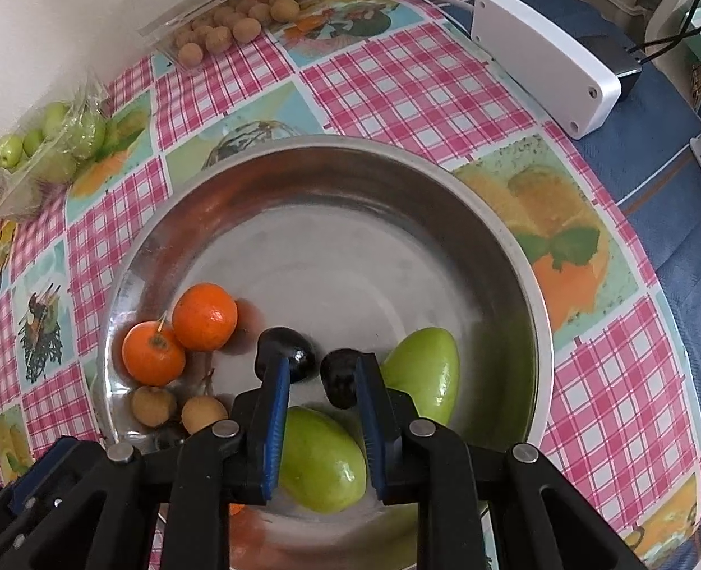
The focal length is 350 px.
Input: depth of the steel bowl at pixel column 470, row 240
Report lengths in millimetres. Just the number.
Output: 153
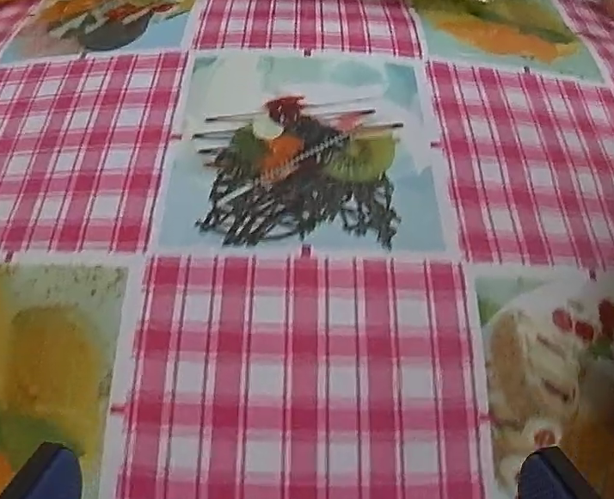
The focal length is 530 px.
Input: depth of pixel column 562, row 345
Report lengths in millimetres. Just the number.
Output: 188
